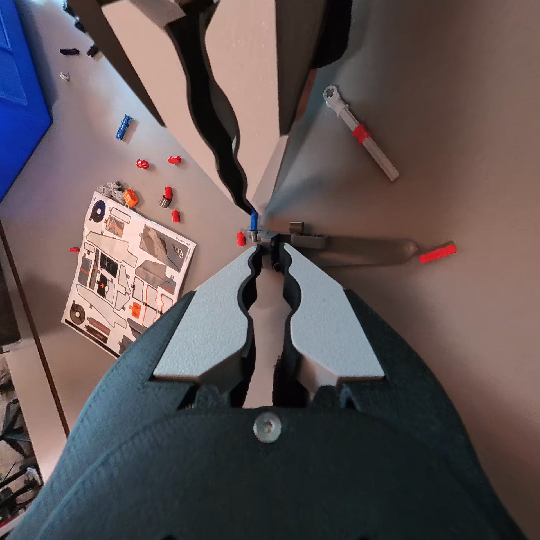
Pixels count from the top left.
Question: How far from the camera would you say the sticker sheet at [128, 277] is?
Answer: 223 millimeters

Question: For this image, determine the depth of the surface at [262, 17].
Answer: 65 millimeters

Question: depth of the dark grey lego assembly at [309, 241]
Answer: 139 millimeters

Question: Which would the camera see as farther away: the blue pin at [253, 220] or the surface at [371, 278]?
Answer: the blue pin at [253, 220]

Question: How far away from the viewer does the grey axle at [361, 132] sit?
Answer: 121 millimeters

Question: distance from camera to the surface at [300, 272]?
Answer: 105 millimeters

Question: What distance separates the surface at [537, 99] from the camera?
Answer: 97 millimeters

